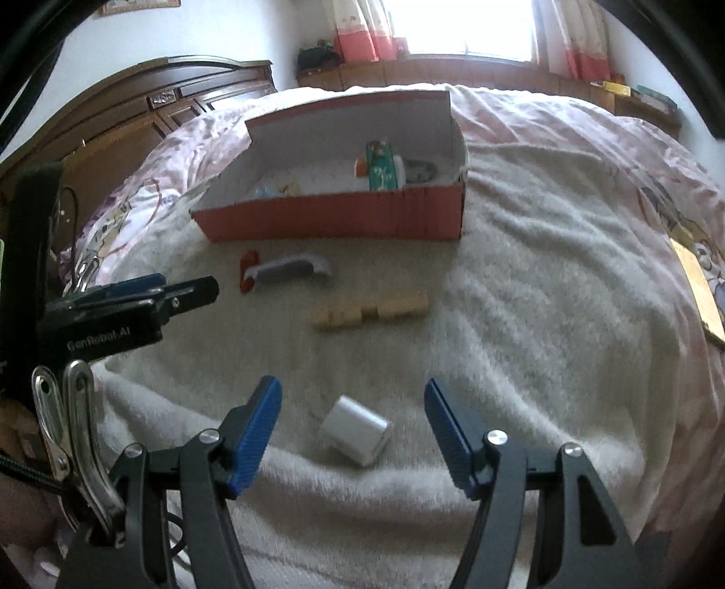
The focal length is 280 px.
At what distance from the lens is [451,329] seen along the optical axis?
16.8 centimetres

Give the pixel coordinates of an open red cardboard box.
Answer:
(335,218)

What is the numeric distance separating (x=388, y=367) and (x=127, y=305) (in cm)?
14.6

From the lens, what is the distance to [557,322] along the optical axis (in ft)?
0.49

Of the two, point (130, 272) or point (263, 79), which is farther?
point (263, 79)

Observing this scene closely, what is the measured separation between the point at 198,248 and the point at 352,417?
0.28m

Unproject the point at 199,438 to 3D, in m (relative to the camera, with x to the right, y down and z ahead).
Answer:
(-0.046, 0.039, 0.070)

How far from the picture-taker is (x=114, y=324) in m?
0.09

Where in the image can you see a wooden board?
[700, 290]

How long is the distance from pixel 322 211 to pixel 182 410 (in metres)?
0.19

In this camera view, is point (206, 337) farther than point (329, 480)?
Yes

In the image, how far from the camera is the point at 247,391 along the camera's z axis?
0.17 metres

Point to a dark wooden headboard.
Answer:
(150, 104)

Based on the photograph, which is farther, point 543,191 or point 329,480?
point 543,191

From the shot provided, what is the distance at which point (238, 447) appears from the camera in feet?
0.23

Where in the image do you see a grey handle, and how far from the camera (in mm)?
(288, 267), 212 mm

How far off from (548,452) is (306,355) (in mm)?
150

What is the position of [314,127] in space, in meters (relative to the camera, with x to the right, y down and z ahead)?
(-0.047, -0.236, 0.300)

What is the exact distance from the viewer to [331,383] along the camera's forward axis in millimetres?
166

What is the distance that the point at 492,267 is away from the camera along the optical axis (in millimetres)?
187

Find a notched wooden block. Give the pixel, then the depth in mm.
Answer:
(372, 311), 180 mm

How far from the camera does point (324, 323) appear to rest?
7.22 inches
